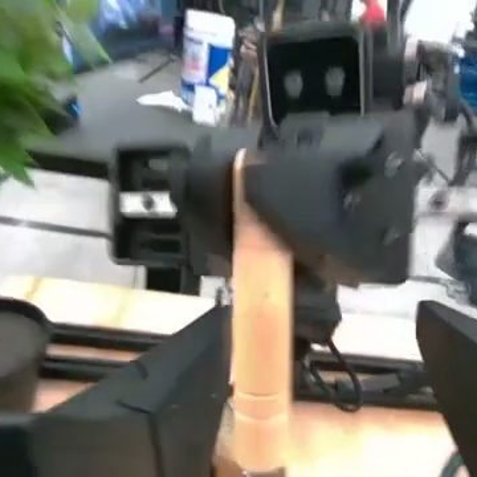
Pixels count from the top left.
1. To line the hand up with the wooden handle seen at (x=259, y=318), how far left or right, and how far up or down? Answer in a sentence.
The planar move that aligns the end effector with the wooden handle seen at (x=259, y=318) is 1.6 centimeters to the left and 0.3 centimeters down.
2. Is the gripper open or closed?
It looks open.
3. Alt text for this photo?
A blurry wrist-camera view of black robotic parts and a light wooden rod in a cluttered workspace.
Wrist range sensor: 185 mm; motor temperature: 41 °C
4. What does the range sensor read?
The wrist range sensor reads 185 mm.
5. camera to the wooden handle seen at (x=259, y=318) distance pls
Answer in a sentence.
The range from the camera to the wooden handle seen at (x=259, y=318) is 11.6 centimeters.
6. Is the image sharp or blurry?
Blurry
